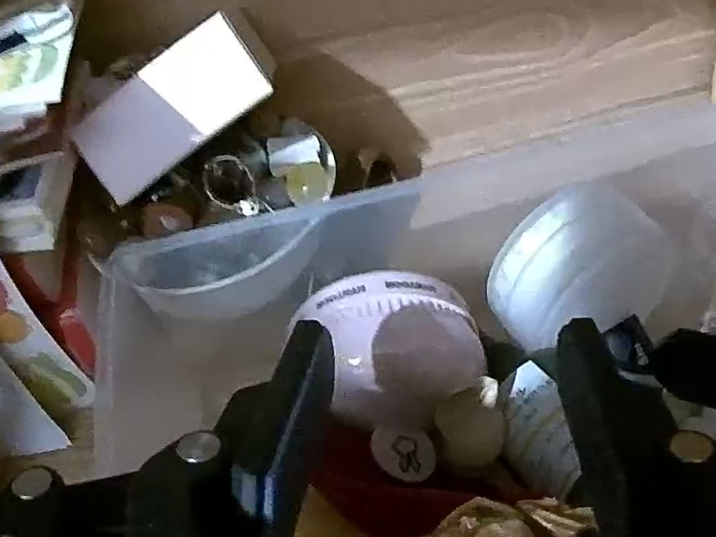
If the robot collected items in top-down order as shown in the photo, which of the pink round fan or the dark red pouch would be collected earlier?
The pink round fan
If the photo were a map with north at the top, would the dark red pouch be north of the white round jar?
No
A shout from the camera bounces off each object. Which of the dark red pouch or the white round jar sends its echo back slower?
The white round jar
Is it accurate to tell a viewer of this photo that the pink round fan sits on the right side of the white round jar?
No
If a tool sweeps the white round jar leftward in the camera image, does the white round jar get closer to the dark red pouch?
Yes
